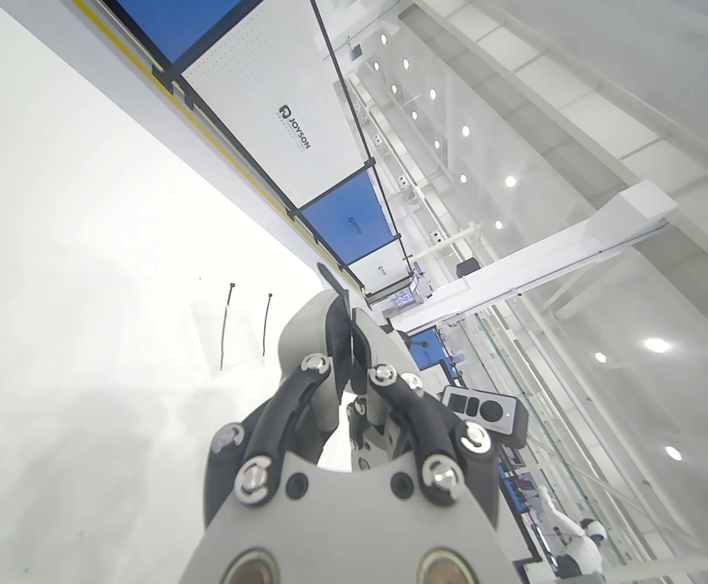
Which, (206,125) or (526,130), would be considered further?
(526,130)

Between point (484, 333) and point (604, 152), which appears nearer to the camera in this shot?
point (604, 152)

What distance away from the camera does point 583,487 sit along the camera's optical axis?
3655 mm

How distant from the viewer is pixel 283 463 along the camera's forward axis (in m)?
0.066

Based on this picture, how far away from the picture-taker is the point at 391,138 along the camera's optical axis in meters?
4.675

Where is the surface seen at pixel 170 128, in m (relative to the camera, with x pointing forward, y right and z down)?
(1.091, -0.773, -0.738)

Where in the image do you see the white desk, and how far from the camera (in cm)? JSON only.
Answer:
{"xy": [111, 221], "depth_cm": 22.6}

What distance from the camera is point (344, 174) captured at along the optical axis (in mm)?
1727

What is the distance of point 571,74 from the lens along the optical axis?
2.363m

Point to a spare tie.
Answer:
[223,333]

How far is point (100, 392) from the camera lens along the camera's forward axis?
0.561ft

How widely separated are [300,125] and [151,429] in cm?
162.4

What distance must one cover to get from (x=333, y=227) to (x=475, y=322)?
11.454ft

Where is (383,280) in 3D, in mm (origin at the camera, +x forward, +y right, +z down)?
(3138, 507, -173)

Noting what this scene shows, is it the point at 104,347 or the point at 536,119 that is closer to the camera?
the point at 104,347

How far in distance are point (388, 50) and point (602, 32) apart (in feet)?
10.811

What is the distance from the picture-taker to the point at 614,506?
136.83 inches

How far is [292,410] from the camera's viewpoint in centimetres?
7.8

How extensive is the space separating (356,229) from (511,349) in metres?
3.716
